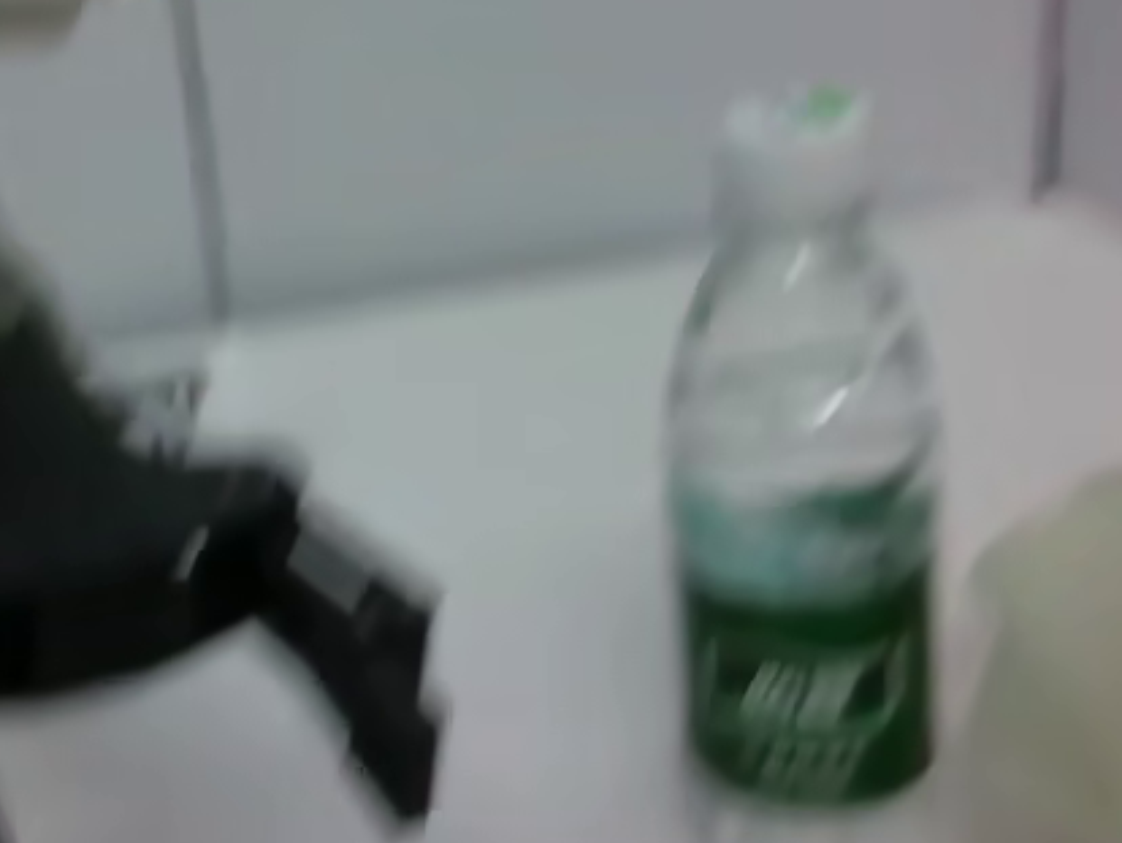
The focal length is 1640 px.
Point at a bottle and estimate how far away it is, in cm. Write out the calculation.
Position in the image: (798, 502)
Opposite edges: (668, 449), (936, 449)
Apparent size = 936 − 668 = 268 px
Physical size ≈ 6.0 cm
Depth = focal length × physical size / apparent size = 1640 × 6.0 / 268 = 36.7 cm
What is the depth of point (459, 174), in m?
0.794
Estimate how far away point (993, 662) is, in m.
0.386
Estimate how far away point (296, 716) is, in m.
0.495
